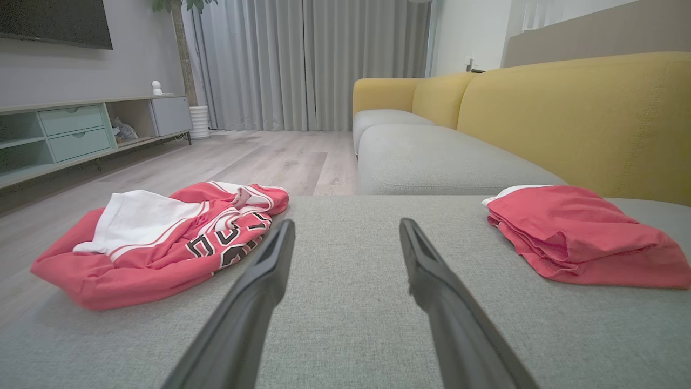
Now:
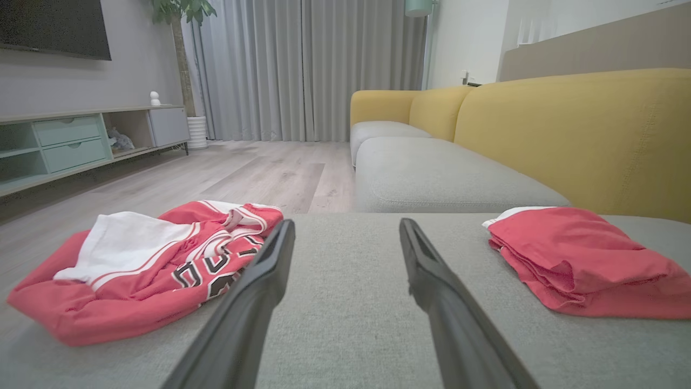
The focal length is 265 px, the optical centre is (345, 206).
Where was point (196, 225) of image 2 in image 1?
[206, 203]
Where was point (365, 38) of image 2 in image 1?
[367, 25]
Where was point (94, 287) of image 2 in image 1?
[112, 258]
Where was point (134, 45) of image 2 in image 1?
[135, 34]
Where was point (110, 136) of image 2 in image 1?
[113, 126]
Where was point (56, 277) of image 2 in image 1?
[75, 250]
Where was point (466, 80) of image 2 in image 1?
[470, 66]
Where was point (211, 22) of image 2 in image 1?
[211, 9]
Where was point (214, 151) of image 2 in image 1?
[216, 141]
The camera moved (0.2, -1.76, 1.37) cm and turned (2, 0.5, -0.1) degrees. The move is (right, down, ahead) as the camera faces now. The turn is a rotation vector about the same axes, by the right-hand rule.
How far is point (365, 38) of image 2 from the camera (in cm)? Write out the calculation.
In image 1: (367, 25)
Lens distortion: small
Without the rotation = (367, 25) rotated by (-2, -0.5, 0.1) degrees = (365, 38)
Shift in x = 365 - 365 = 0 px, too small to triangulate
Estimated depth ≈ 330.6 cm
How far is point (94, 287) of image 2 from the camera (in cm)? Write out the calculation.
In image 1: (112, 258)
Lens distortion: too large to triangulate
Estimated depth ≈ 25.6 cm
